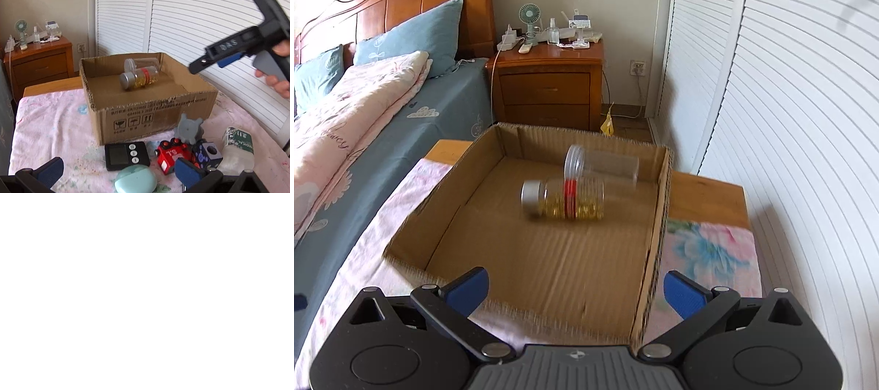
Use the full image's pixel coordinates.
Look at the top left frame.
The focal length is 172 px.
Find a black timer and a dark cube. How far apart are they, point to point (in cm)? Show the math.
Black timer: at (126, 156), depth: about 26.8 cm
Dark cube: at (207, 154), depth: about 21.8 cm
Offset across the image: about 11.5 cm
Depth offset = 26.8 - 21.8 = 5.0 cm
Total distance = sqrt(offset across the image^2 + depth offset^2) = sqrt(11.5^2 + 5.0^2) = 12.5 cm
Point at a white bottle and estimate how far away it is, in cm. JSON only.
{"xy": [237, 147], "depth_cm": 23.4}
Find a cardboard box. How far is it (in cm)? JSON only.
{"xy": [144, 111], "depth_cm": 27.2}
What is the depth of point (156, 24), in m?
0.748
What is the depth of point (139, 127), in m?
0.292
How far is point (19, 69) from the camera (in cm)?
94.8
